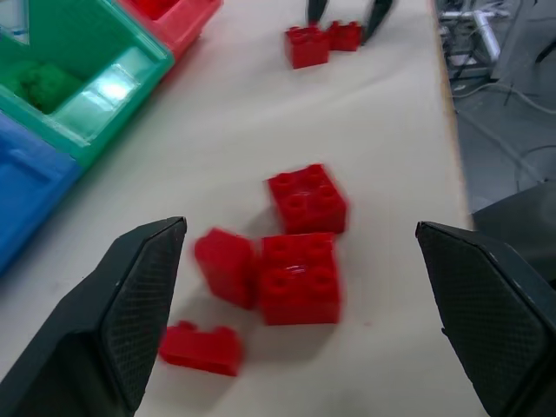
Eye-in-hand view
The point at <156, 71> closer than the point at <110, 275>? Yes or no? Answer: no
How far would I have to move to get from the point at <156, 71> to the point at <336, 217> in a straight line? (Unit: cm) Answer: 17.8 centimeters
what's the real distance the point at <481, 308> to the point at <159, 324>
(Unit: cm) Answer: 7.1 centimeters
